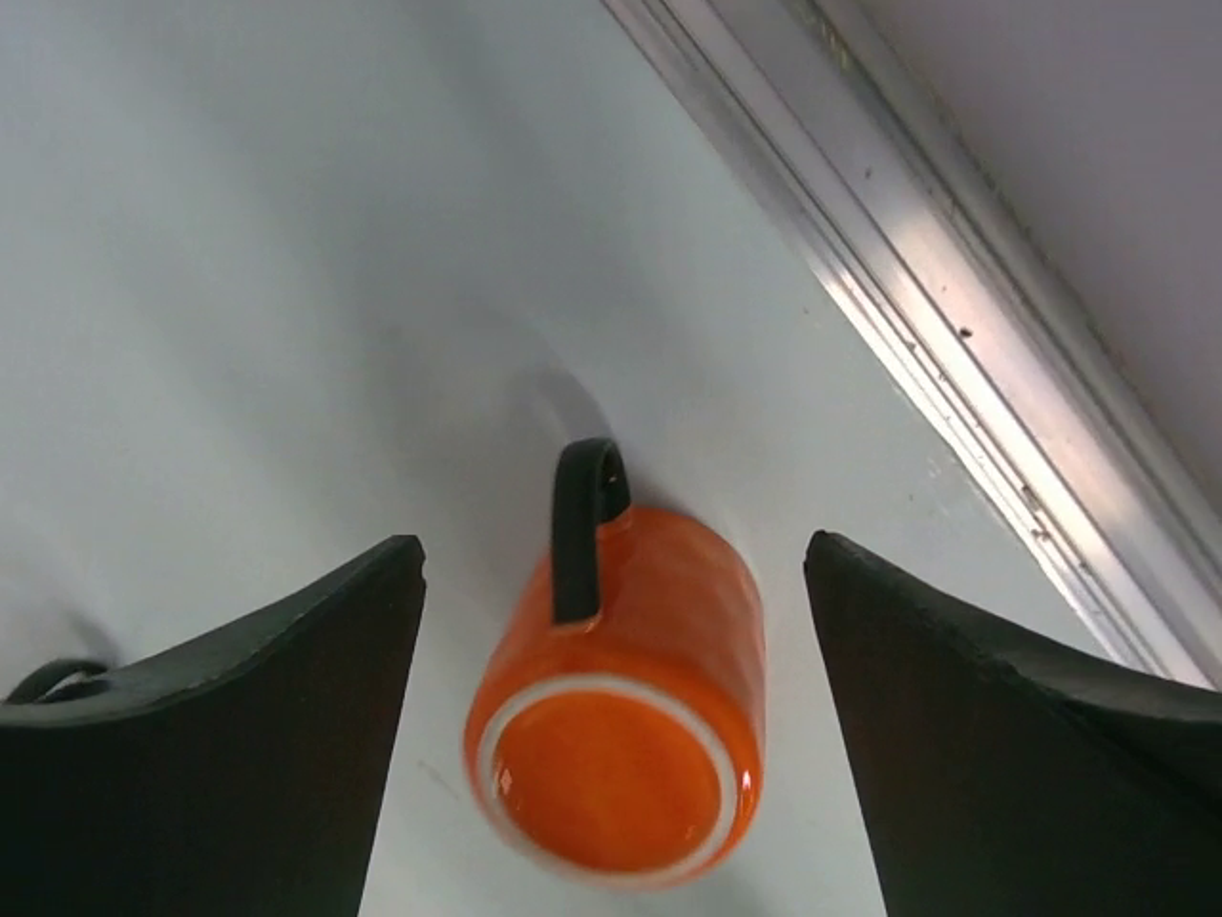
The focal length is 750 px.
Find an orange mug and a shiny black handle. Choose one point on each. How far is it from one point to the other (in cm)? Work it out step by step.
Orange mug: pixel (613, 744), depth ≈ 19.2 cm
Shiny black handle: pixel (592, 495), depth ≈ 20.9 cm
Gap in the image plane ≈ 6.3 cm
Depth gap = 20.9 - 19.2 = 1.7 cm
Distance = √(gap in the image plane² + depth gap²) = √(6.3² + 1.7²) = 6.5 cm
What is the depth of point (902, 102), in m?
0.219
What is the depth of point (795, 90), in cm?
22.3
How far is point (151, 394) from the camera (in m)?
0.276
